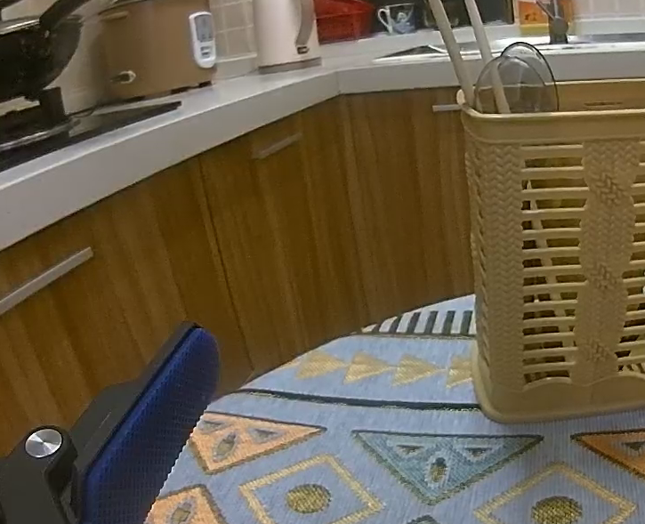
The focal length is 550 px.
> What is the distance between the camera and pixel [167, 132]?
24.5 inches
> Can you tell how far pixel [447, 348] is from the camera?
12.0 inches
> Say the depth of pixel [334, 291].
43.6 inches
